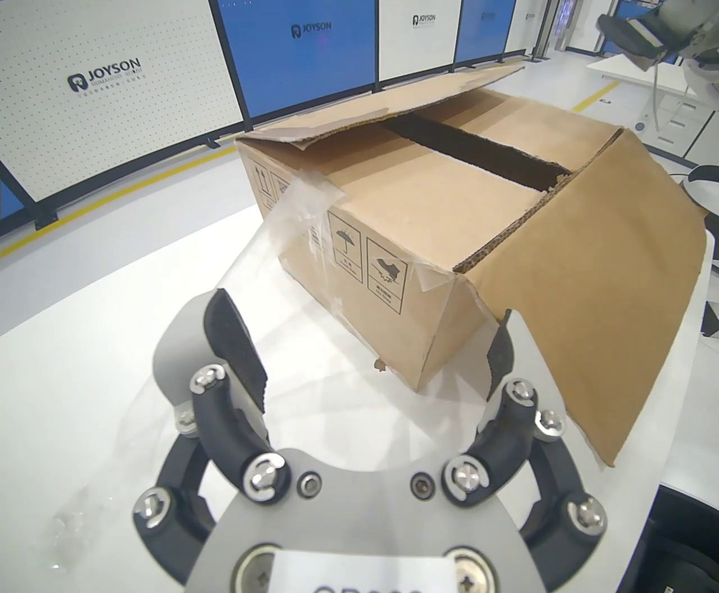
### nearer the camera? the point at 161,213 or the point at 128,416
point at 128,416

### nearer the camera? the point at 177,192 or the point at 200,386
point at 200,386

### nearer the camera? the point at 402,8 or the point at 360,493
point at 360,493

### What distance is there between the point at 200,386 and the point at 150,153 (m)? A rough figure will do. Leave out the unit.
2.4

### Please compute the straight-line distance between the point at 360,493 and the point at 177,192. [m] A rough figure will do. Leave out the unit.
2.1

### Camera distance of the point at 150,153 (m)? A rough figure will do. Leave out the unit.
1.8

